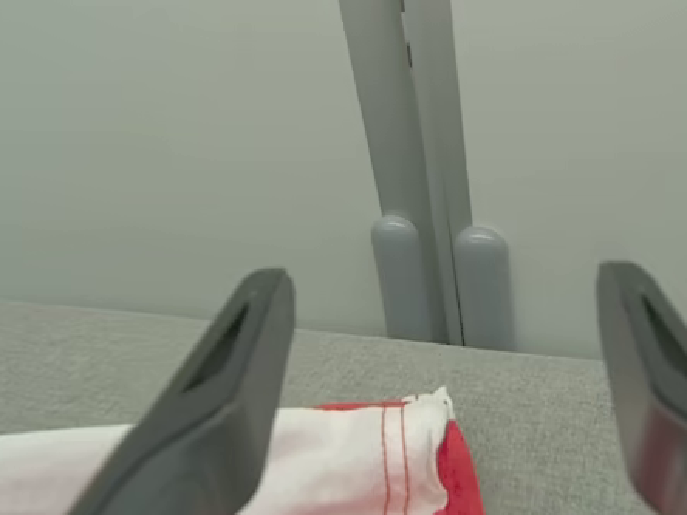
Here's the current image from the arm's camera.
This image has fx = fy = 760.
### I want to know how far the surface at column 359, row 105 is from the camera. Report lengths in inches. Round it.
21 inches

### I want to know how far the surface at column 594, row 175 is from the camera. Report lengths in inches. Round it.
19 inches

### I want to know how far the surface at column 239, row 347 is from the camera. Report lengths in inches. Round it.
4 inches

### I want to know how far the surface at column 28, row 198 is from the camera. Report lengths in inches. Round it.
28 inches

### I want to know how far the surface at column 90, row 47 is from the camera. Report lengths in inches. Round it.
23 inches

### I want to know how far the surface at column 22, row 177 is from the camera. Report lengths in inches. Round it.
28 inches

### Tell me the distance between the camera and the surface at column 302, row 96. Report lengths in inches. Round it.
22 inches

